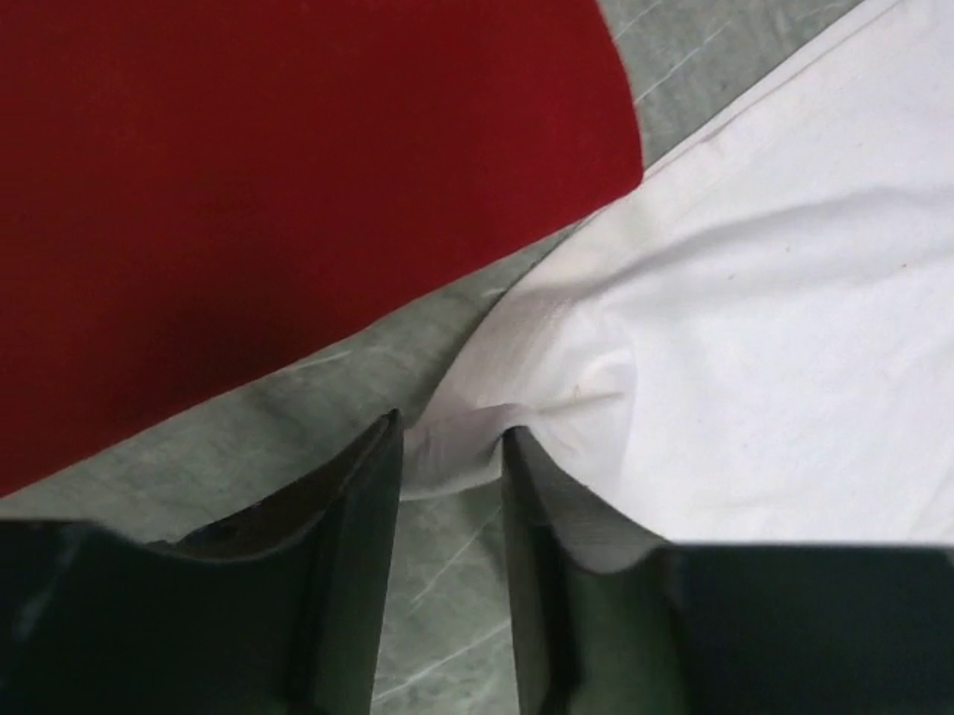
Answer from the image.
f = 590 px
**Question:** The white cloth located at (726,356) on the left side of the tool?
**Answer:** No.

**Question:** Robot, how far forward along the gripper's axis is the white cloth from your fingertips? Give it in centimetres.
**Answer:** 8.4 centimetres.

